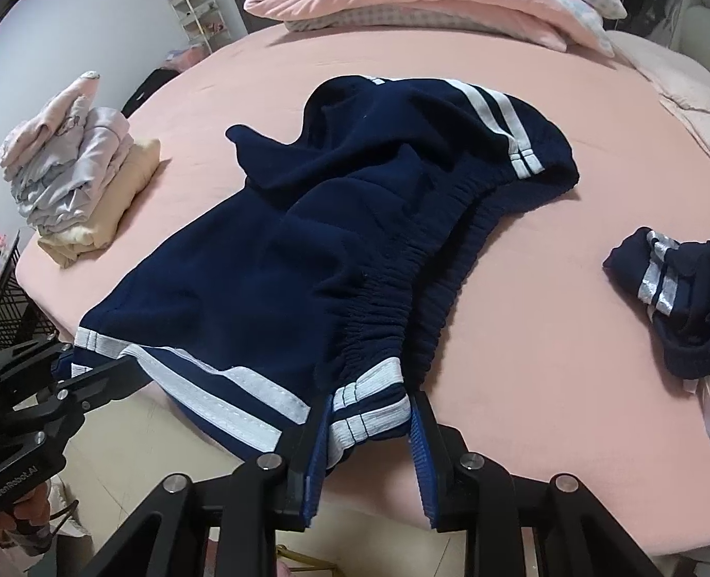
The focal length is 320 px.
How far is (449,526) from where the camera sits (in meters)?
0.06

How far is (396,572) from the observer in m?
0.41

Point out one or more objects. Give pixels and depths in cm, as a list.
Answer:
- shorts (321, 249): 14.3 cm

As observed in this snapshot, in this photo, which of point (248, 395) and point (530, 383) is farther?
point (530, 383)

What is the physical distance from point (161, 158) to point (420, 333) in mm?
513

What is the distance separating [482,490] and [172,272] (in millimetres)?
191

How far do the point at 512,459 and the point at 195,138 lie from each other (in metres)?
0.56

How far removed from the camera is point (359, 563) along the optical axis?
42.6 centimetres

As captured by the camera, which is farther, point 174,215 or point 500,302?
point 174,215

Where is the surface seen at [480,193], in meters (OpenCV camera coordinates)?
(0.082, -0.065, 0.193)

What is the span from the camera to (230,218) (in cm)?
21.2

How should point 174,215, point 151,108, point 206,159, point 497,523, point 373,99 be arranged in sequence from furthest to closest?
point 151,108
point 206,159
point 174,215
point 373,99
point 497,523

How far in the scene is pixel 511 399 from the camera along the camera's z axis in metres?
0.14

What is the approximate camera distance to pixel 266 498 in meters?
0.06

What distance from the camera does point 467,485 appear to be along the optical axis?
0.06 m

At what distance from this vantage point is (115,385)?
115 millimetres

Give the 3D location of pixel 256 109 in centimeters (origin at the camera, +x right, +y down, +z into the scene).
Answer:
(-15.5, -28.1, 42.2)

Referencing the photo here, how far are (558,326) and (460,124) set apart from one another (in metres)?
0.15
